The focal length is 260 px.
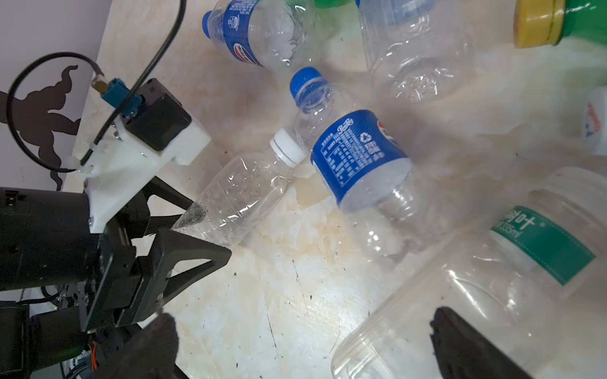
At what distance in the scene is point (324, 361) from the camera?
0.719 ft

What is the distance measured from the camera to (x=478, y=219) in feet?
0.57

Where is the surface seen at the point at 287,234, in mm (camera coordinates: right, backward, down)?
(-15, -249, 39)

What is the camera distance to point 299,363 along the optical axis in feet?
0.76

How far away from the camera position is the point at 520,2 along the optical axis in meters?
0.14

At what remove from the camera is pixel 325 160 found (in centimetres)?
17.1

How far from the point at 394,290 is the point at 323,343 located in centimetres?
7.4

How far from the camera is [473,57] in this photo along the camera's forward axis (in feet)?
0.59

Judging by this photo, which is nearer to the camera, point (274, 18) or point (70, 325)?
point (274, 18)

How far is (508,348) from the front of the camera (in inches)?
5.61

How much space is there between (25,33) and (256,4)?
56.0cm

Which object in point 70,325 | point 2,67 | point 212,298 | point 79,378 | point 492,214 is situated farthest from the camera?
point 2,67

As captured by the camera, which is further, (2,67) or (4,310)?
(2,67)

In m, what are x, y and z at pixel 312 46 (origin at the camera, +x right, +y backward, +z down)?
(0.008, -0.221, -0.115)

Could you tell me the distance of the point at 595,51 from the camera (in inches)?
5.92

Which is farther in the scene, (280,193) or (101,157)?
(280,193)

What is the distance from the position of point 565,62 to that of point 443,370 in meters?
0.18

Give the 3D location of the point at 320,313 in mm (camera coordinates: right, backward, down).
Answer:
(14, -225, 95)

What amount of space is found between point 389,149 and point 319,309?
140mm

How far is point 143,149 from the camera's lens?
162 mm

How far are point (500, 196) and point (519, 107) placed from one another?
0.181ft

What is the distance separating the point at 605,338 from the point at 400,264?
10.5 centimetres

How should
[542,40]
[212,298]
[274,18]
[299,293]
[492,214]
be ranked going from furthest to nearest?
[212,298] > [299,293] > [274,18] > [492,214] > [542,40]
